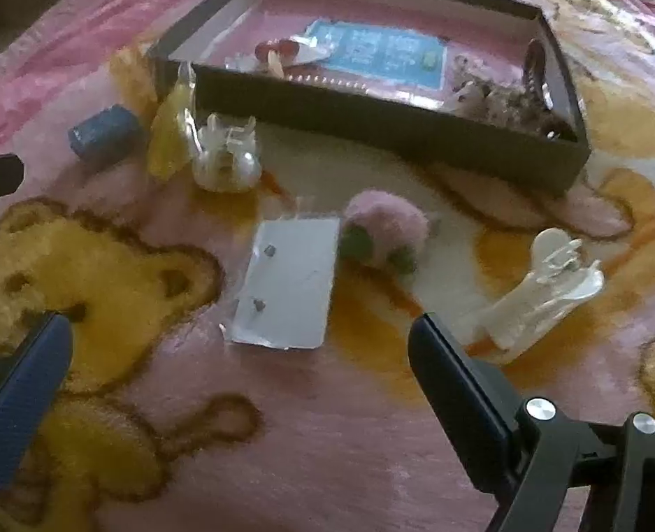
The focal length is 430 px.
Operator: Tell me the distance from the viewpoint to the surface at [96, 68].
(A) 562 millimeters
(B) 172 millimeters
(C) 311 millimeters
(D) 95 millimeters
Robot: C
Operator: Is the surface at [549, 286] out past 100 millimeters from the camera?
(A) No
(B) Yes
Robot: B
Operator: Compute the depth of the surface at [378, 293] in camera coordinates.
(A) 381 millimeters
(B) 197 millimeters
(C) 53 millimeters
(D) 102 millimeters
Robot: B
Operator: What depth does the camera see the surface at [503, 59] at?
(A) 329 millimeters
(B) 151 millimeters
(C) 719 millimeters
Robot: A
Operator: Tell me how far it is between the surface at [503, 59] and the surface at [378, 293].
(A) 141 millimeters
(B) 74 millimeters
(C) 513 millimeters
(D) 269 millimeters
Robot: D
